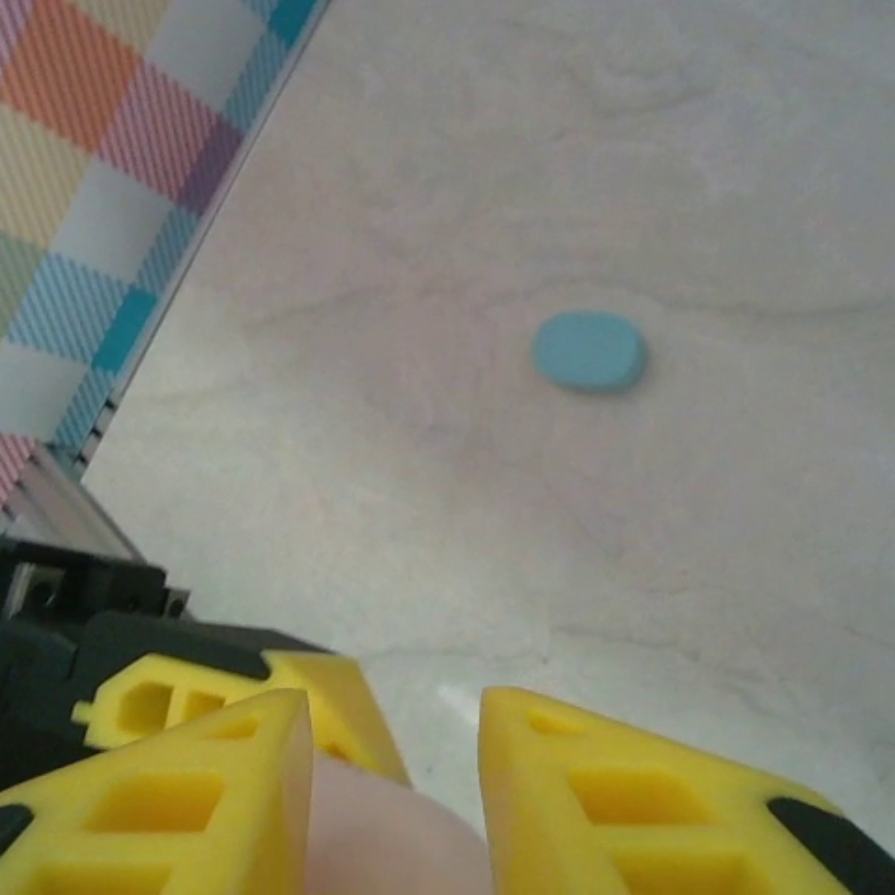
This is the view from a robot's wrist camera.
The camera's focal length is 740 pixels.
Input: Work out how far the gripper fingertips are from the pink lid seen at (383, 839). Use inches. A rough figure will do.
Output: about 1in
